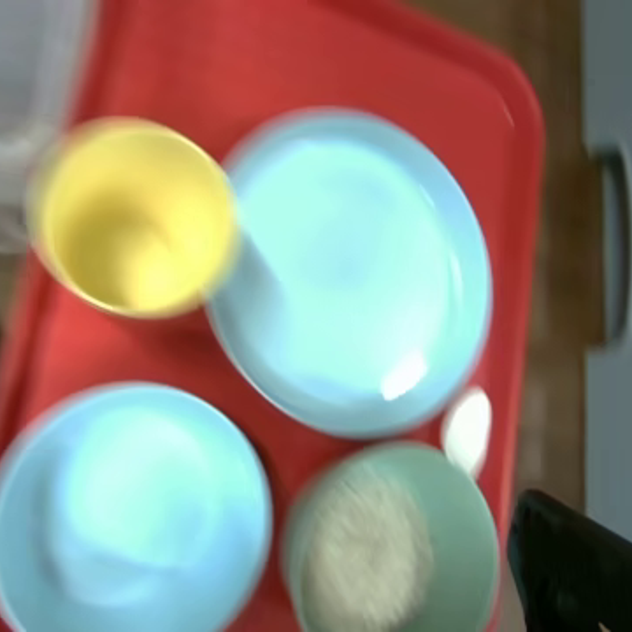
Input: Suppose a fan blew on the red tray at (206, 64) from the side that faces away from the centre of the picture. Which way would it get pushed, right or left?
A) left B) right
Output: B
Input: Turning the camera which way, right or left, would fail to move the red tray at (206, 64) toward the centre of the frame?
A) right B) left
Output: A
